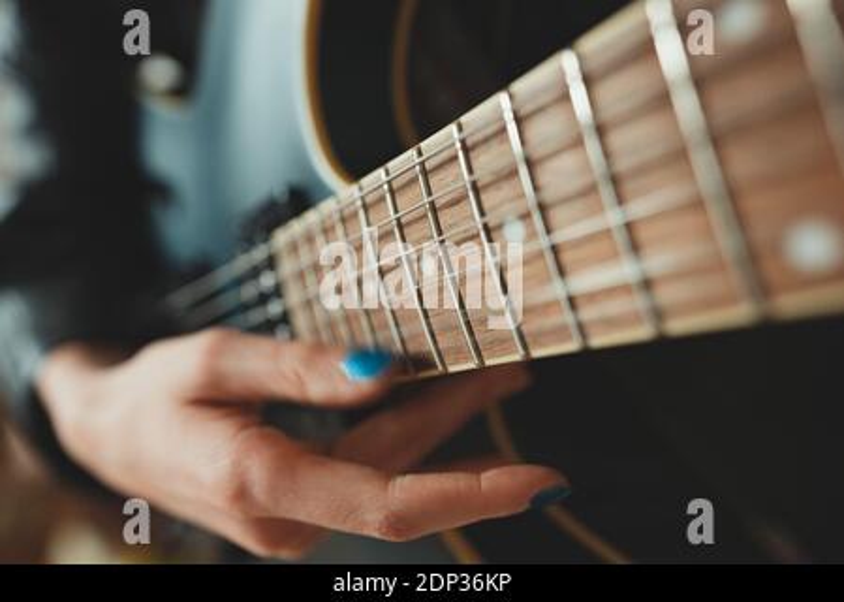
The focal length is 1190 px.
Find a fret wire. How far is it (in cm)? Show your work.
Position in the image: (606, 185)
Edges: (564, 53), (655, 332)
Size in the image = sqrt((655 - 564)^2 + (332 - 53)^2) = 293 px
Physical size ≈ 5.2 cm
Distance from the camera = focal length * physical size / size in the image = 1190 * 5.2 / 293 = 21.1 cm
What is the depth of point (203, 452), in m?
0.30
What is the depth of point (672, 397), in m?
0.29
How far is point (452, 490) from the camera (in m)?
0.26
